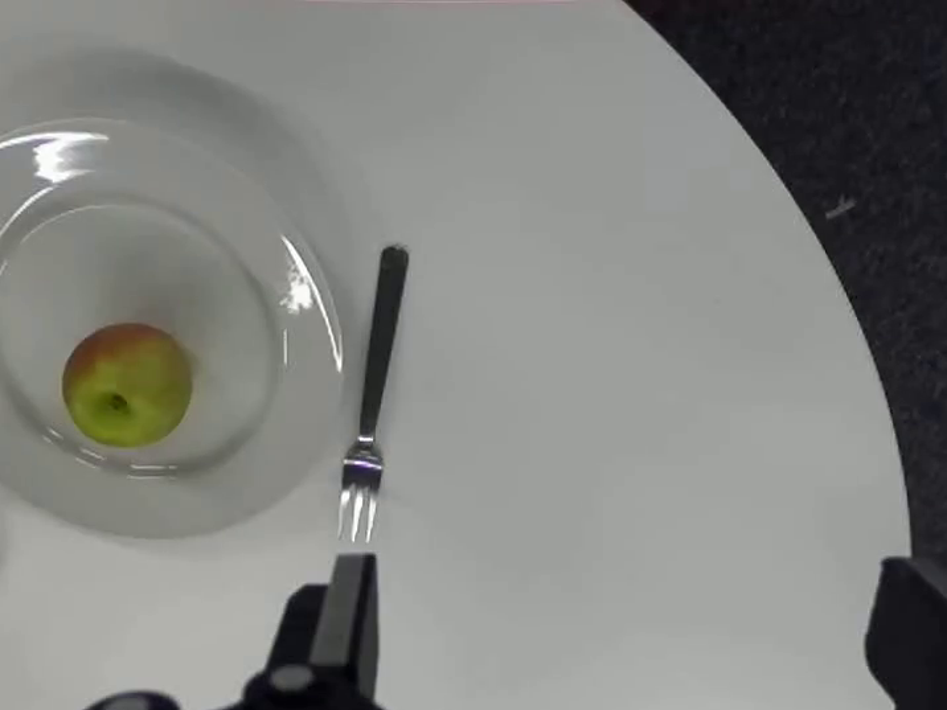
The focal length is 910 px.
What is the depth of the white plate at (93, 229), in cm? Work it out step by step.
Real span ~ 25.4 cm
Edges: (22, 129), (220, 526)
Span in the image = sqrt((220 - 22)**2 + (526 - 129)**2) = 444 px
Depth = focal length * real span / span in the image = 910 * 25.4 / 444 = 52.1 cm
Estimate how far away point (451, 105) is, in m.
0.484
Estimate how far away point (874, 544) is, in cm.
59.3
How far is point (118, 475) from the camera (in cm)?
57.8
